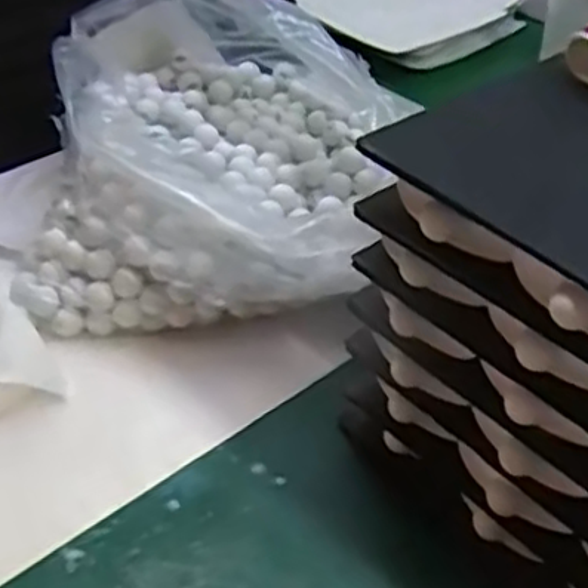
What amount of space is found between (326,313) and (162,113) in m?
0.179

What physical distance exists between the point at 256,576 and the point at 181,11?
14.72 inches

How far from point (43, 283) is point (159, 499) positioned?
0.140m

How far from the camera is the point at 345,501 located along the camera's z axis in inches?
16.10

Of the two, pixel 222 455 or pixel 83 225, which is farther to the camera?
pixel 83 225

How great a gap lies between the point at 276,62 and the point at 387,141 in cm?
28.2

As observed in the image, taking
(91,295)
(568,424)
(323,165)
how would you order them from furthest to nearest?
1. (323,165)
2. (91,295)
3. (568,424)

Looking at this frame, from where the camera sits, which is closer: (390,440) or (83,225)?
(390,440)

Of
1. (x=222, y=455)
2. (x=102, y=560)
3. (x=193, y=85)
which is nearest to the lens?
(x=102, y=560)

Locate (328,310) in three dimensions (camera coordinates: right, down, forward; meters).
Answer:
(0.019, 0.009, 0.493)

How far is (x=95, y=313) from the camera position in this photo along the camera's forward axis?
47.9 cm

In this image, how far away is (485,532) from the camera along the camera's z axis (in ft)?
1.247

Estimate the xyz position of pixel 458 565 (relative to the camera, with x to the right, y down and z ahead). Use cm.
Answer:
(7.0, 11.5, 37.9)

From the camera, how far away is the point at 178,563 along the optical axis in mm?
382

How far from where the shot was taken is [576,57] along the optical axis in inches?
14.83

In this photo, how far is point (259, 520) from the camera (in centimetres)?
40.0

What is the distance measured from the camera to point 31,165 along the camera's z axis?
23.65 inches

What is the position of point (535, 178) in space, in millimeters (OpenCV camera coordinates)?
(89, -43, 326)

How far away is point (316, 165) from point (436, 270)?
0.696 ft

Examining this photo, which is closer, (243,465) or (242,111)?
(243,465)

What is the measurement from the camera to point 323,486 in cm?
41.5

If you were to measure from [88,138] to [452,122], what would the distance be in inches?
8.62

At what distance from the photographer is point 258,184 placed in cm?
50.4
